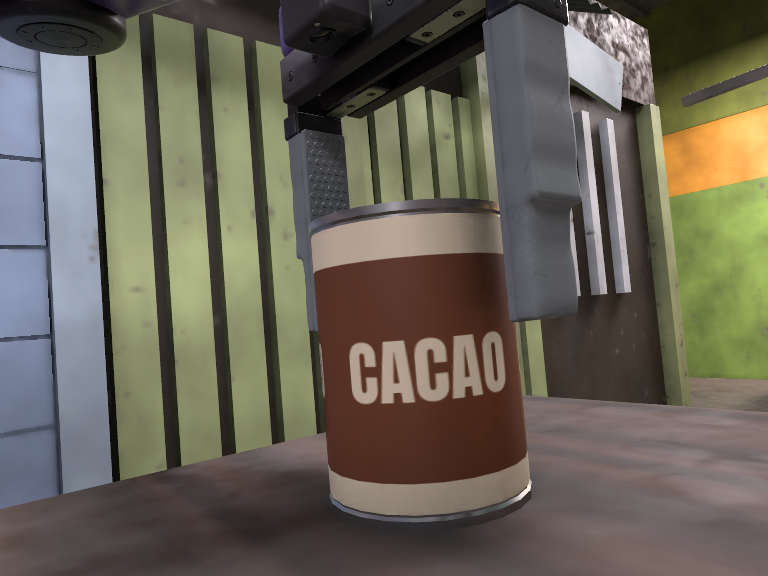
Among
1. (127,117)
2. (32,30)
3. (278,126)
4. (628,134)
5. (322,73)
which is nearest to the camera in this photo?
(322,73)

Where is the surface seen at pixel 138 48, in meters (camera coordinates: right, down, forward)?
(-0.646, -0.631, 1.458)

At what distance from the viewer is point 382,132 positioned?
1984 millimetres

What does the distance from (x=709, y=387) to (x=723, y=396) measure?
0.548 meters

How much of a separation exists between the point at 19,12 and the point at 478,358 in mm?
442

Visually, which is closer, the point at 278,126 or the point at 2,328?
the point at 2,328

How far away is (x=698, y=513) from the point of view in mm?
178

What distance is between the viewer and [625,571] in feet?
0.475

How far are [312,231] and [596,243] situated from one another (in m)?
2.831

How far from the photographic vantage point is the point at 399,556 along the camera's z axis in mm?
165

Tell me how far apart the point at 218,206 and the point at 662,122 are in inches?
249.61

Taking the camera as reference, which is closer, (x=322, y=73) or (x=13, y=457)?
(x=322, y=73)

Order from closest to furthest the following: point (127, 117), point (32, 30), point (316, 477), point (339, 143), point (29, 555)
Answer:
point (29, 555) → point (316, 477) → point (339, 143) → point (32, 30) → point (127, 117)

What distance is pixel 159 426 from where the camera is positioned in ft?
4.609

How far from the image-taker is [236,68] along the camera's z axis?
1.640 metres

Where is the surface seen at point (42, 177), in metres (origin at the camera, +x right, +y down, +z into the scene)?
(-0.778, -0.252, 1.262)

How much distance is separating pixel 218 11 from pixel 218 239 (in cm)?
69.5

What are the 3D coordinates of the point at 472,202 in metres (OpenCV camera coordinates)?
(0.031, -0.030, 0.194)

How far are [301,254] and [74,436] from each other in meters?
1.212

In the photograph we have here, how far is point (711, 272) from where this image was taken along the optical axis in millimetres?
6099

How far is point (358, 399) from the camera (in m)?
0.193

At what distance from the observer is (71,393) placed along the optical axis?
1.237 meters

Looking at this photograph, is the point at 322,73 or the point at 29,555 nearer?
the point at 29,555
